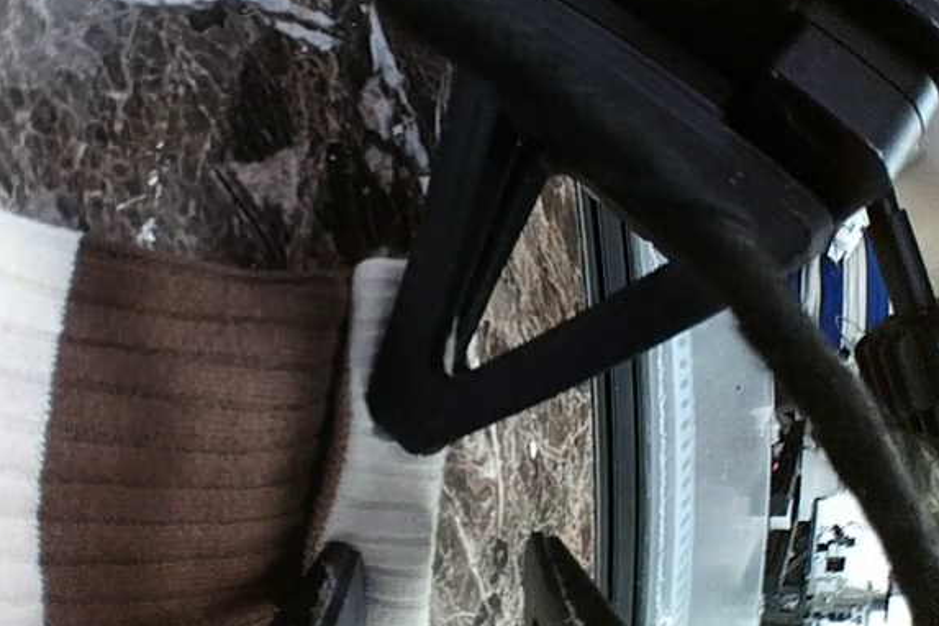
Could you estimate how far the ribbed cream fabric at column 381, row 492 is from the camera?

10 centimeters.

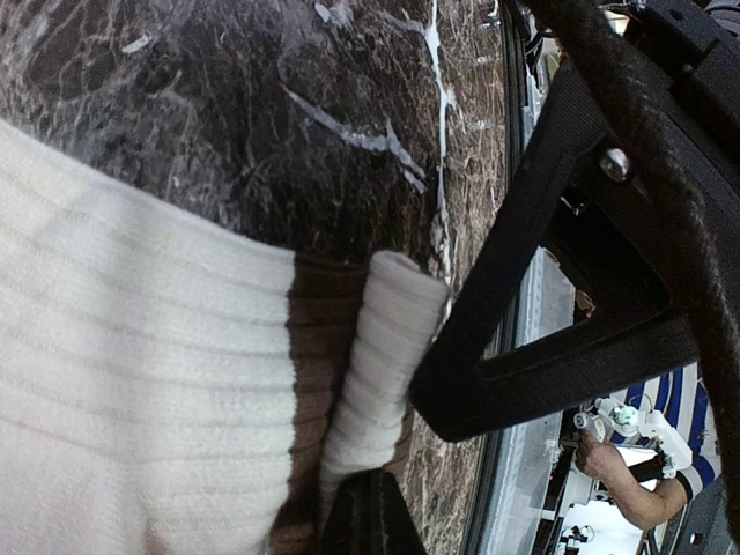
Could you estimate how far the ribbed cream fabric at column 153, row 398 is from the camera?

6 centimeters.

